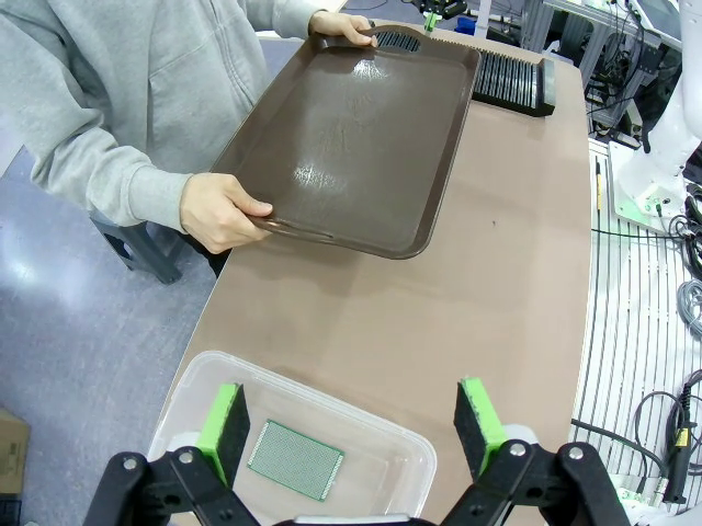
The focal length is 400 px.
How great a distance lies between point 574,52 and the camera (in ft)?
5.381

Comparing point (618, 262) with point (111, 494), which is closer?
point (111, 494)

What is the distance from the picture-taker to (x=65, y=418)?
1292 millimetres

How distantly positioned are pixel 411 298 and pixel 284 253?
21.5 cm

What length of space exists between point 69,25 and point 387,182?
0.466 m

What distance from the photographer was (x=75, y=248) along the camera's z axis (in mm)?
1645

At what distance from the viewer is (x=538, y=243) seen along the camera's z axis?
619mm

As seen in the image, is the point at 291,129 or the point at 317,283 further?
the point at 317,283

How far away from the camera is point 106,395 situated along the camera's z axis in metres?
1.337

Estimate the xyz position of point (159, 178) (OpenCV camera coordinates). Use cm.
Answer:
(-22.7, -10.7, 42.2)

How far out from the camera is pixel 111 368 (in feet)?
4.549

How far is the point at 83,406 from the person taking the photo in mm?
1316

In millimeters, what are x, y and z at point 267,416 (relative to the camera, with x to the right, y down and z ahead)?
(-121, 212, 529)

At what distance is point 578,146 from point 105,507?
887 mm

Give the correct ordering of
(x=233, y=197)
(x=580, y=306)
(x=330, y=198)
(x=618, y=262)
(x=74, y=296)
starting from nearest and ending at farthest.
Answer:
(x=233, y=197) < (x=330, y=198) < (x=580, y=306) < (x=618, y=262) < (x=74, y=296)

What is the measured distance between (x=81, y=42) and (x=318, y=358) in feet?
1.817

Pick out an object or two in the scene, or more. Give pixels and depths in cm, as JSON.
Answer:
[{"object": "box", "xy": [384, 433], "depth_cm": 43.6}]

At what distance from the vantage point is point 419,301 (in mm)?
590
